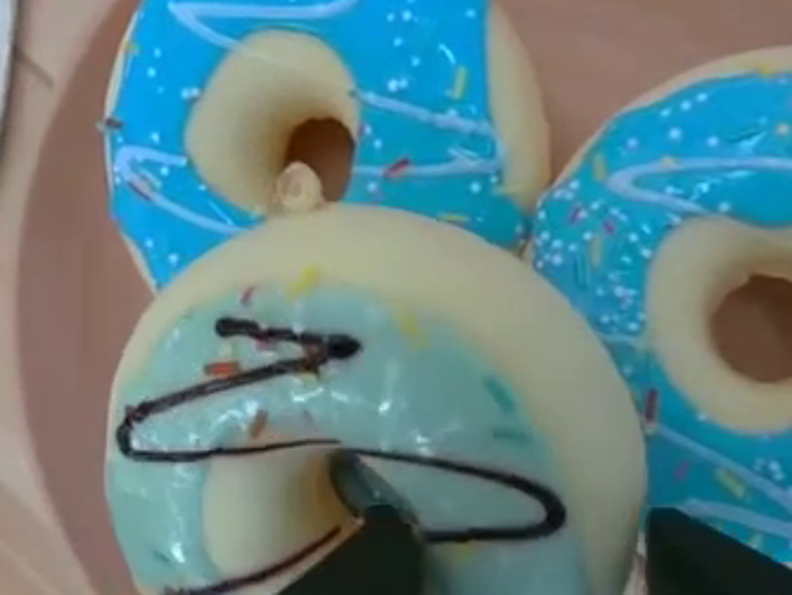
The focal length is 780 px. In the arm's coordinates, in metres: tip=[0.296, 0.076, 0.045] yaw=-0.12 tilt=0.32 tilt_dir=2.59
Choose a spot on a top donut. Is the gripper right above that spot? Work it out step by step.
Top donut: at (503, 401)
Going straight down, the gripper lands at: (532, 536)
Error right in the image ≈ -0.002 m
Error up in the image ≈ 0.022 m
Image right, in the arm's axes = (cos(yaw), sin(yaw)) = (cos(-0.12), sin(-0.12)) = (0.993, -0.120)
Image up, in the arm's axes = (-sin(yaw), cos(yaw)) = (0.120, 0.993)
Move = error right × image right + error up × image up = -0.002 × (0.993, -0.120) + 0.022 × (0.120, 0.993) = (0.001, 0.022) m
Target = tip + move = (0.296, 0.076) + (0.001, 0.022) = (0.297, 0.098) m
Length of the move = √(0.001² + 0.022²) = 0.022 m
Lined up (within 0.02 m)? 0.022 ≥ 0.02, so no
